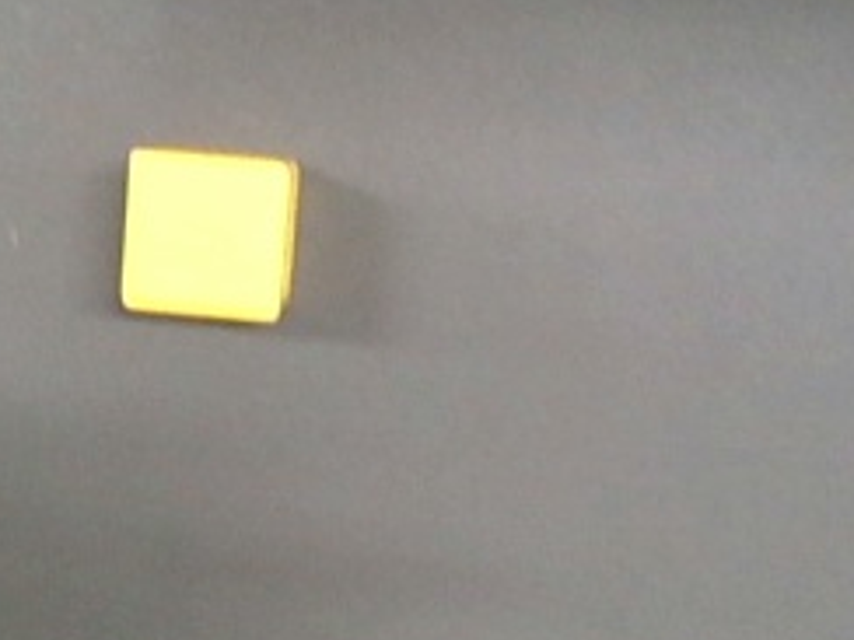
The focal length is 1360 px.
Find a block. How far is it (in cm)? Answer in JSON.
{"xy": [208, 243], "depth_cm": 42.8}
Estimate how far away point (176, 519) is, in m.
0.49
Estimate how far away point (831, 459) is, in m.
0.47
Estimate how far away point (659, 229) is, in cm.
46.8
